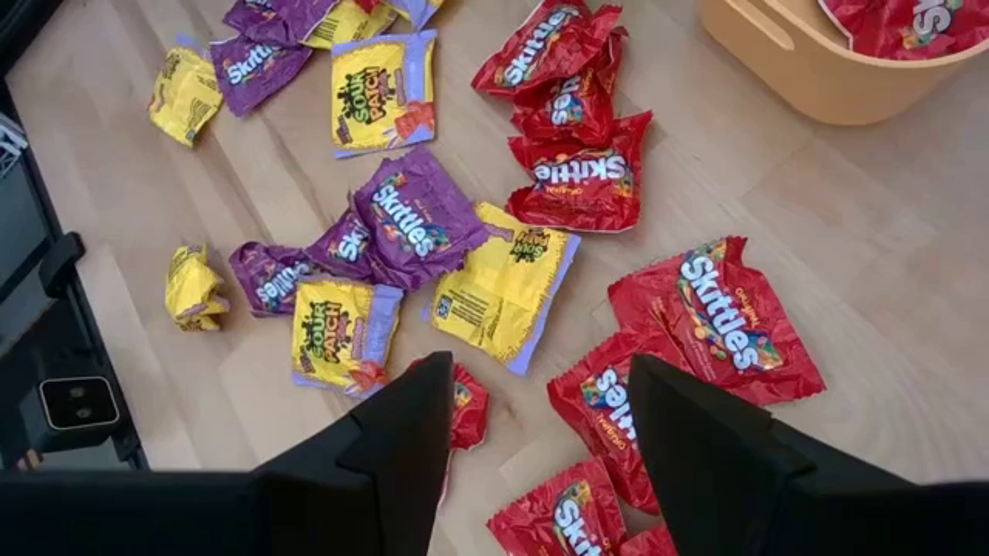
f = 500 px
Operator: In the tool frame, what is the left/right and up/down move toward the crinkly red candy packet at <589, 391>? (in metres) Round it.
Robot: Right by 0.04 m; down by 0.08 m.
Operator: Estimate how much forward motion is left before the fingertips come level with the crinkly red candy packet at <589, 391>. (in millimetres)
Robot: About 119 mm.
